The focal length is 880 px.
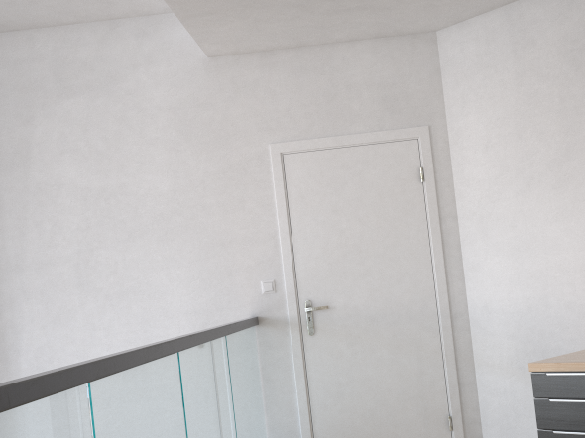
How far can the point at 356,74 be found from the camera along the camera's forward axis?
5.38 meters

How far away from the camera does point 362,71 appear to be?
17.6 feet

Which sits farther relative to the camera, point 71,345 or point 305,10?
point 71,345

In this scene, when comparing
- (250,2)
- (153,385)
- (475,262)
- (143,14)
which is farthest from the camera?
(143,14)

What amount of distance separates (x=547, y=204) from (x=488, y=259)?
52 centimetres

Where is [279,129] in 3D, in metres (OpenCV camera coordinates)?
(-0.08, -0.54, 5.41)

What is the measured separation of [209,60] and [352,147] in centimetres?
102

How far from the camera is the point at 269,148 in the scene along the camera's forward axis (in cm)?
540

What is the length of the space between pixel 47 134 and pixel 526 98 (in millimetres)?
2879

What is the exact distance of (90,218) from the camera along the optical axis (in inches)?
216

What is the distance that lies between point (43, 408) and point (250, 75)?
3682 millimetres

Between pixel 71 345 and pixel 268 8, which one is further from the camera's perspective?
pixel 71 345

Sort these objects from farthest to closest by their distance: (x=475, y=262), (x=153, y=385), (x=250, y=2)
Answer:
(x=475, y=262), (x=250, y=2), (x=153, y=385)

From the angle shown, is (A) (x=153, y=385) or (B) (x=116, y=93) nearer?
(A) (x=153, y=385)

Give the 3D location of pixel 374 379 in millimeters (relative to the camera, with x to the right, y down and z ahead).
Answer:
(492, 965, 5237)

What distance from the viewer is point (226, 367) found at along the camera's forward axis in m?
4.25

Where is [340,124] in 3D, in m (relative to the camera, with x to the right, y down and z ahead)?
(0.29, -0.57, 5.37)

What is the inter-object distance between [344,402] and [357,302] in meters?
0.61

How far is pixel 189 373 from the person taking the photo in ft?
11.4

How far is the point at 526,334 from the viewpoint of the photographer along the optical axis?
488cm

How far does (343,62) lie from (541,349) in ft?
6.83

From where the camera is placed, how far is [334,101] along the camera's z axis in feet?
17.7

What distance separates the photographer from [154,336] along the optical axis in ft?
17.7
